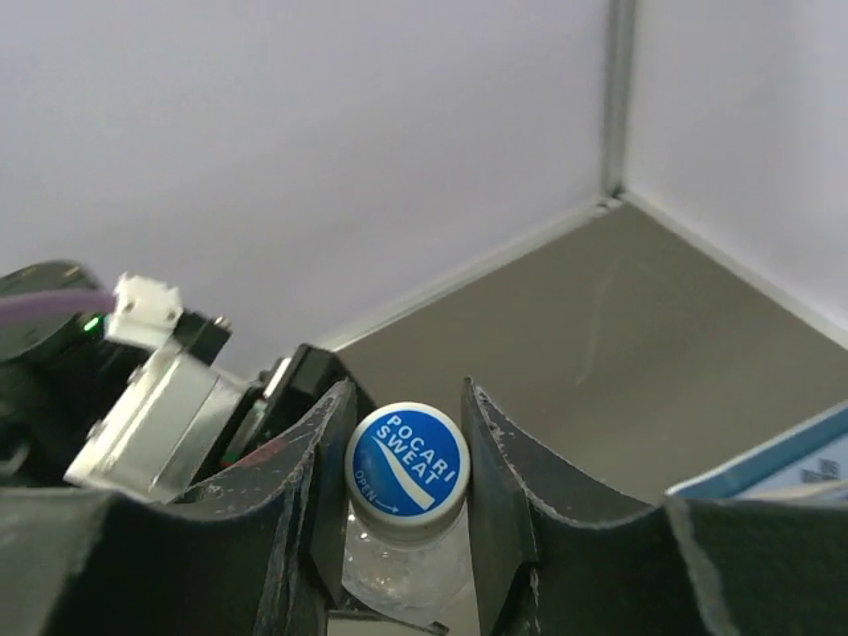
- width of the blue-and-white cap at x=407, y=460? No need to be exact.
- 3 cm
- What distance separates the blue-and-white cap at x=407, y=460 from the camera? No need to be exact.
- 11 cm
